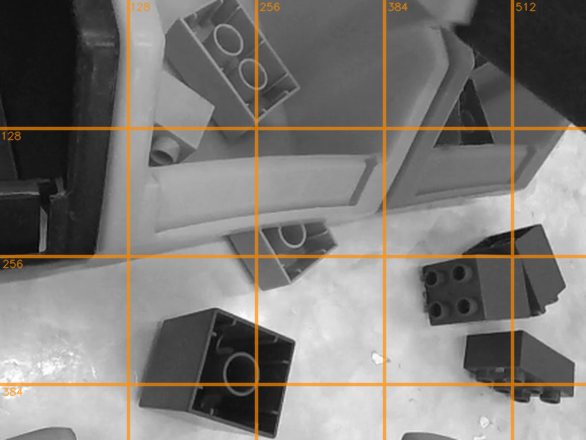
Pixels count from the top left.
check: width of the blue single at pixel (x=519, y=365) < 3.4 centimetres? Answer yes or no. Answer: no
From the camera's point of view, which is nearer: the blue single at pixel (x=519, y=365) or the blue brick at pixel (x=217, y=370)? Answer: the blue brick
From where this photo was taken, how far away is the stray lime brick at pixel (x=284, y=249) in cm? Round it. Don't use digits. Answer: twenty-one centimetres
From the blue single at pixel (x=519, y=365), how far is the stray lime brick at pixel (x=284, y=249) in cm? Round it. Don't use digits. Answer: fourteen centimetres
